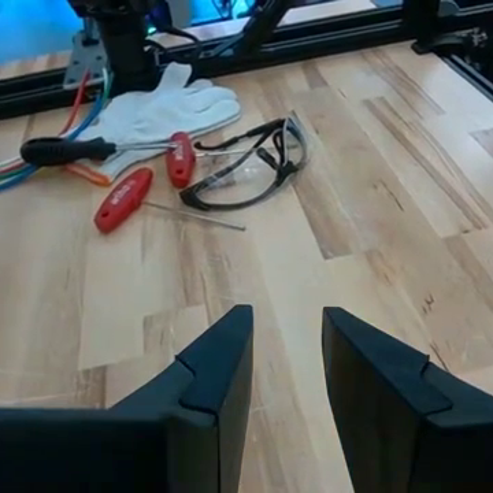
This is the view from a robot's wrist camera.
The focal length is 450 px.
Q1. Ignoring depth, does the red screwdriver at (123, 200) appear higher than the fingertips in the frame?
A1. Yes.

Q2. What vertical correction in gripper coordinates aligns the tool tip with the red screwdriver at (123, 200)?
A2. The gripper's vertical error to the red screwdriver at (123, 200), expressed in its own frame, is 33 mm down.

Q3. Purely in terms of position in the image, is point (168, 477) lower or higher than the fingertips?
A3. In the image, point (168, 477) appears lower than the fingertips.

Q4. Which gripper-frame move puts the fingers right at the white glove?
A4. Estimate: 122 mm to the left, 28 mm up and 381 mm forward.

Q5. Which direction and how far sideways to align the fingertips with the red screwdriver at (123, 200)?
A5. For the red screwdriver at (123, 200): 117 mm to the left.

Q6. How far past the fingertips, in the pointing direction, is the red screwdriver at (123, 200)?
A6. 271 mm in the pointing direction.

